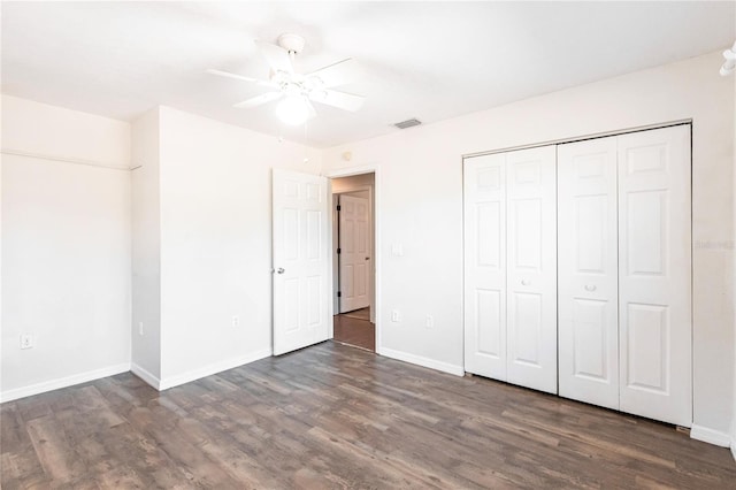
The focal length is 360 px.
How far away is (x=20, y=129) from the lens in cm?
286

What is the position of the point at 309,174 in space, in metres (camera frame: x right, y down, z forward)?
(-0.70, -0.85, 4.32)

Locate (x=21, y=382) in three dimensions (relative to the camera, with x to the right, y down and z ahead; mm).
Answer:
(-2803, 1111, 2895)

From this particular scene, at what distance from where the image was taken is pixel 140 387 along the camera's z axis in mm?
3121

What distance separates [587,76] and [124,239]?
416 cm

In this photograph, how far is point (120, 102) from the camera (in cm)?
296

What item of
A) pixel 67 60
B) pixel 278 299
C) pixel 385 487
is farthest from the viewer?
pixel 278 299

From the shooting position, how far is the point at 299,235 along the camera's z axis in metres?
4.14

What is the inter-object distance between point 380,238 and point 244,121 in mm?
1811

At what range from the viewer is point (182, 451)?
2.17 m

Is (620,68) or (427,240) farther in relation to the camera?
(427,240)

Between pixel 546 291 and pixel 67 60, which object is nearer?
pixel 67 60

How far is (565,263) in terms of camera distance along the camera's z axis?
2.81 metres

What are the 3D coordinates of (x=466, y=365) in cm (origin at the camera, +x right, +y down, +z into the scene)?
(92, 112, 334)

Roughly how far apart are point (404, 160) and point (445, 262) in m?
1.15

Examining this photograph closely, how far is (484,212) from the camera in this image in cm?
322

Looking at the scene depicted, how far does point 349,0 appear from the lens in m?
1.72

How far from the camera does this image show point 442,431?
2373 mm

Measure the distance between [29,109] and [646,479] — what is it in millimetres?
4926

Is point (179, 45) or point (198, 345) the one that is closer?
point (179, 45)

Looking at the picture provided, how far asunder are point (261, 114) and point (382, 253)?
184 centimetres

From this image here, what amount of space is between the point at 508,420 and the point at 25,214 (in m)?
4.06

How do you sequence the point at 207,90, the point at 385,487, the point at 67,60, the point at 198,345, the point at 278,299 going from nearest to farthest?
1. the point at 385,487
2. the point at 67,60
3. the point at 207,90
4. the point at 198,345
5. the point at 278,299
